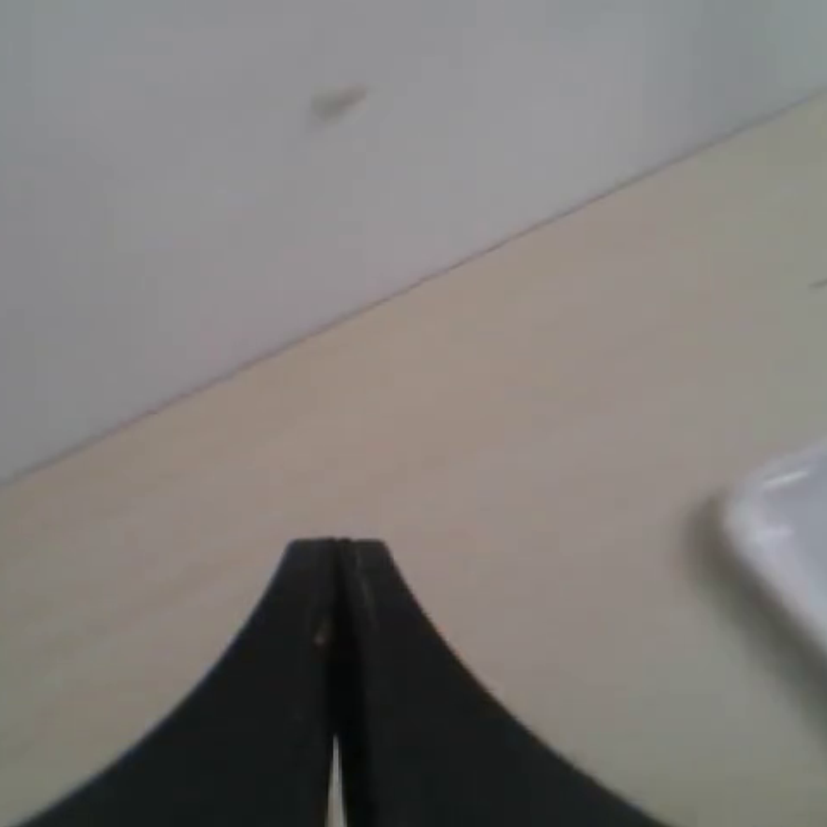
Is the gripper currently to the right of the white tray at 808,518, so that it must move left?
no
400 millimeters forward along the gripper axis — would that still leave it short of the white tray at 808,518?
no
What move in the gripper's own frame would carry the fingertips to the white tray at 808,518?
right by 176 millimeters, then down by 92 millimeters, then forward by 182 millimeters
